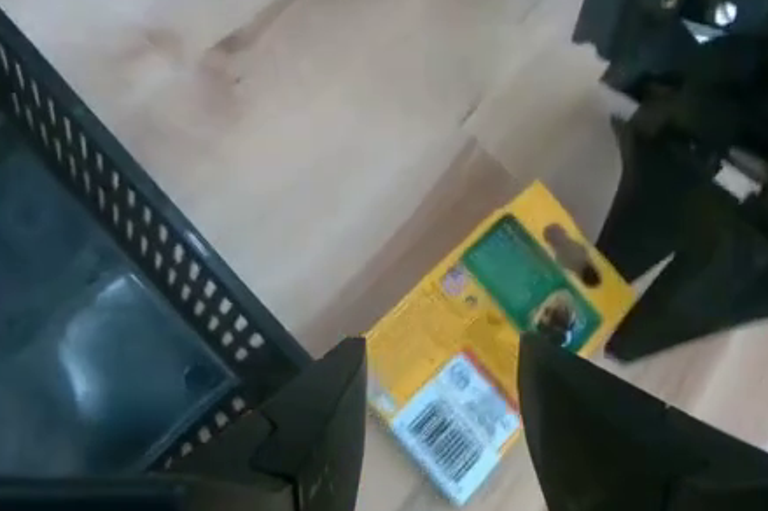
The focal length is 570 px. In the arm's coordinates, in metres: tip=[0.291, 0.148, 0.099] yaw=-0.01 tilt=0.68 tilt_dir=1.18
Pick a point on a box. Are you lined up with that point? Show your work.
Box: at (523, 279)
Going straight down, the gripper lands at: (340, 386)
Offset right in the image ≈ 0.075 m
Offset up in the image ≈ 0.045 m
Image right, in the arm's axes = (cos(yaw), sin(yaw)) = (cos(-0.01), sin(-0.01)) = (1.000, -0.010)
Image up, in the arm's axes = (-sin(yaw), cos(yaw)) = (0.010, 1.000)
Move = offset right × image right + offset up × image up = 0.075 × (1.000, -0.010) + 0.045 × (0.010, 1.000) = (0.075, 0.044) m
Goal = tip + move = (0.291, 0.148) + (0.075, 0.044) = (0.366, 0.192) m
Length of the move = √(0.075² + 0.044²) = 0.087 m
Lined up (within 0.02 m)? 0.087 ≥ 0.02, so no
